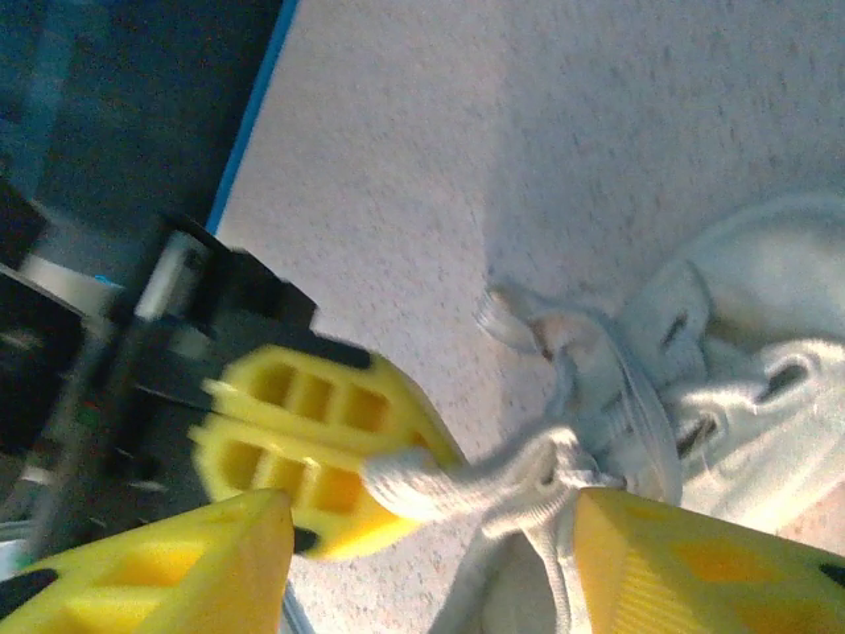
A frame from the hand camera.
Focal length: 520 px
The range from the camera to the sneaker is 16.6 centimeters.
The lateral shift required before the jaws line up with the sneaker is 8.8 centimeters right.
